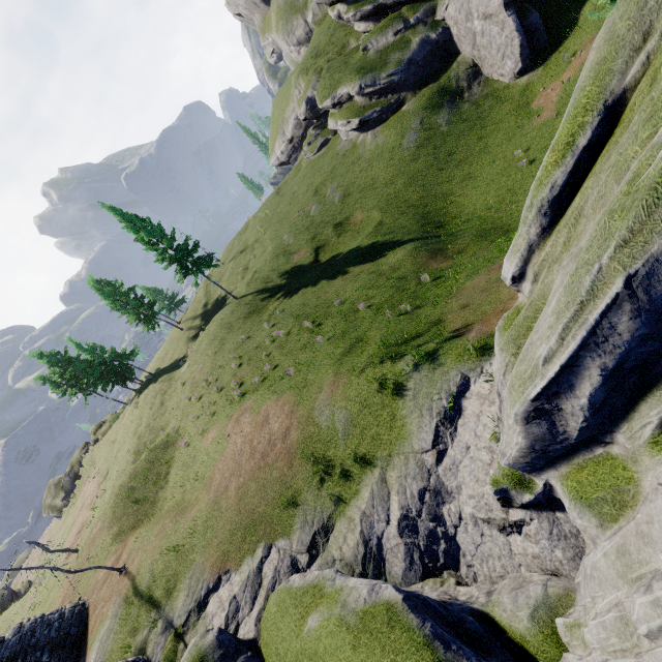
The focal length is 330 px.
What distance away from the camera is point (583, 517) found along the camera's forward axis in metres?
6.61

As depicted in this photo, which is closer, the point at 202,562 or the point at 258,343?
the point at 202,562

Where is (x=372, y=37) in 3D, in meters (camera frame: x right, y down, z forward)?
(4.29, -30.04, 33.91)

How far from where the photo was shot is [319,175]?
42.0 meters

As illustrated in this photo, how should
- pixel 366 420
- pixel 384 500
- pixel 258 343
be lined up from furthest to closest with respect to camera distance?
pixel 258 343 → pixel 366 420 → pixel 384 500

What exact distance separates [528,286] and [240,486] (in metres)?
16.7

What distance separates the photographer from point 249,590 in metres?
14.2

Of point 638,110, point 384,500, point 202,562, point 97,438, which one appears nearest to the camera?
point 638,110

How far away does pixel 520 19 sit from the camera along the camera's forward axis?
2594cm

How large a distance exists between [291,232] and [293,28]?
3984cm

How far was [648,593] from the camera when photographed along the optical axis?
14.4ft

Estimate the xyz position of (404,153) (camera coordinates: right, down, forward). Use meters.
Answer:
(7.27, -17.43, 32.53)

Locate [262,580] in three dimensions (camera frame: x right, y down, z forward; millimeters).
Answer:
(-2939, 10672, 14141)

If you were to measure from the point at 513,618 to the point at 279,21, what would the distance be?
76.8 meters

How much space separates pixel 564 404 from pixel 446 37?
129ft

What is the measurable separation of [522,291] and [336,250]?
2766 centimetres

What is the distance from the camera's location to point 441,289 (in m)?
18.9

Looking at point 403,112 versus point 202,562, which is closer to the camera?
point 202,562

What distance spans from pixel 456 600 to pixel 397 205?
28.9 m

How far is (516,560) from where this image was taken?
937cm

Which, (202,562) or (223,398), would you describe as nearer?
(202,562)

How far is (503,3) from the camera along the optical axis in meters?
24.9

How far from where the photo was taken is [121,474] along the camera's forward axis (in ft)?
108
